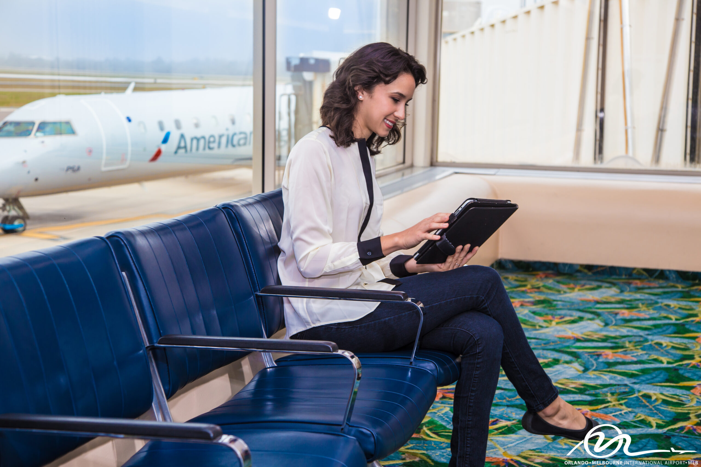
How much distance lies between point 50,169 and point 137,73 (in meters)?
0.48

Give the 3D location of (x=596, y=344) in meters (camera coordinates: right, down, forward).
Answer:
(1.17, 0.53, 3.08)

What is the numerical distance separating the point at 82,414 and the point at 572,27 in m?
4.61

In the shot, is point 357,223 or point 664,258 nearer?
point 357,223

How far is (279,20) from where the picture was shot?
113 inches

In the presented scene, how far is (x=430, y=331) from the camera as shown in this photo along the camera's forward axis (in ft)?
5.83

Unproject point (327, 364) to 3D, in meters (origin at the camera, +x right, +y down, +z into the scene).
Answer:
(-0.06, 0.35, 1.72)

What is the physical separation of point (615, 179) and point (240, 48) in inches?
118

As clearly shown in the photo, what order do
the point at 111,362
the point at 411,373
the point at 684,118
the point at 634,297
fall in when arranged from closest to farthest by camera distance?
1. the point at 111,362
2. the point at 411,373
3. the point at 634,297
4. the point at 684,118

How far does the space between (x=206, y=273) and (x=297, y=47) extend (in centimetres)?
179

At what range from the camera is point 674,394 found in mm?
2512

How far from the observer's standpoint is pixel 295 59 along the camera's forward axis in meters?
3.07

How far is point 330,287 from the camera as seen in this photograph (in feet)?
5.70

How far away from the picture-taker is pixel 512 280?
14.3ft

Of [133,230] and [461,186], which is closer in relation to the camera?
[133,230]

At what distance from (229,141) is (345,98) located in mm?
906

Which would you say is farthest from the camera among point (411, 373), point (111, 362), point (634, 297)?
point (634, 297)

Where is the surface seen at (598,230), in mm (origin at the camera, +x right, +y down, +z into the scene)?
(1651, -18, 4328)

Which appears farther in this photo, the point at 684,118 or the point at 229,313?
the point at 684,118

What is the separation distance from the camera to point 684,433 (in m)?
2.17

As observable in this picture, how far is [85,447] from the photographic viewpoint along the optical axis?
1367 mm

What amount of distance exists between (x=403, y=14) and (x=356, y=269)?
3.46 meters

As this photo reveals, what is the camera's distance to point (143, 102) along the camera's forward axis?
2.06 metres
